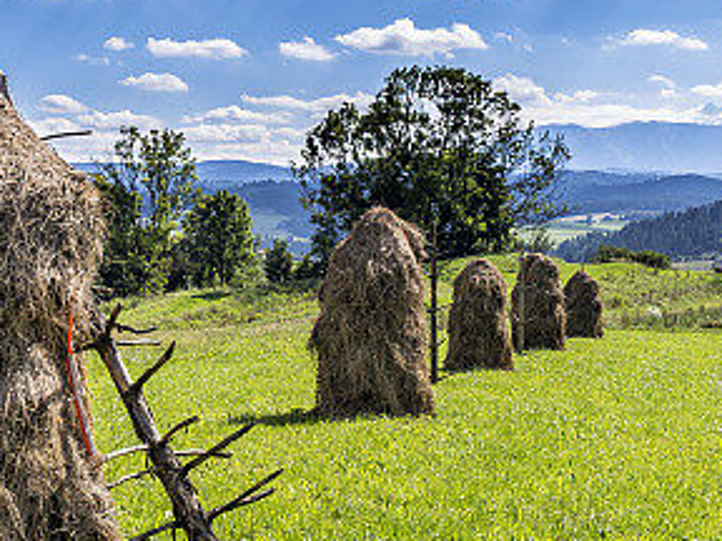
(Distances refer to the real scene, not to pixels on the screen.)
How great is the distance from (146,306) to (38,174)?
68.4 meters

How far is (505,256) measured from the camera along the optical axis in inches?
3078

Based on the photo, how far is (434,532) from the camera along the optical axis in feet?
37.3

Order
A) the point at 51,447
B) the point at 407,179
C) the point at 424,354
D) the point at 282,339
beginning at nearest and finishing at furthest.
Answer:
the point at 51,447, the point at 424,354, the point at 282,339, the point at 407,179

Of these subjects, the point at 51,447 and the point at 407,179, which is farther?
the point at 407,179

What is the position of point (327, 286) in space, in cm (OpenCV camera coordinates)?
(-71, 46, 2229)

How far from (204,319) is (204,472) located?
49527mm

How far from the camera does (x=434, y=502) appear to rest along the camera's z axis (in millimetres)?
12796

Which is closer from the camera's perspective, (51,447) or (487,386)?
(51,447)

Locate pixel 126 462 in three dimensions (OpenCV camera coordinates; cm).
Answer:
(-389, 330, 1609)

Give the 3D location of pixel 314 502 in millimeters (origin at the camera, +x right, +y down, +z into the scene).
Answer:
(-603, 3268, 12924)

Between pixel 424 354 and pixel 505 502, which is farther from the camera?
pixel 424 354

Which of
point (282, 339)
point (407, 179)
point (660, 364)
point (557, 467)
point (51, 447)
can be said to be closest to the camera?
point (51, 447)

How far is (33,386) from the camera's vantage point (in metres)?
8.56

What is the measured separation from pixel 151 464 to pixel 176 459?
10.4 inches

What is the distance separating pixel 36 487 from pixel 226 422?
12.7 metres

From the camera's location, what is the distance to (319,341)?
21.6 m

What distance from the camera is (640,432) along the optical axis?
1902cm

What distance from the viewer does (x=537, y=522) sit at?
11.9 meters

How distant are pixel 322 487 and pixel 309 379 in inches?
580

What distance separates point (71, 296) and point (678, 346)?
39428 mm

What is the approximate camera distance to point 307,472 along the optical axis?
15002 mm

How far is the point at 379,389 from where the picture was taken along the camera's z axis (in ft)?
69.3
